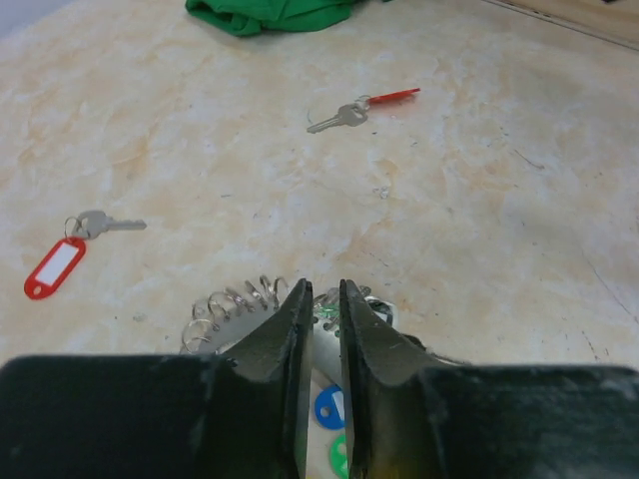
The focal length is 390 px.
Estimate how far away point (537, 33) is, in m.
0.39
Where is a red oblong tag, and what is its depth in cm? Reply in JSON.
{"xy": [65, 254], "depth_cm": 26.8}
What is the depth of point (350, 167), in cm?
30.7
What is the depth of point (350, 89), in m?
0.35
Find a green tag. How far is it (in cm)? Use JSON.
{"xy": [337, 449], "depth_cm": 20.6}
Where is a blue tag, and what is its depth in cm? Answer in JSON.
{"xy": [329, 401], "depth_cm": 21.4}
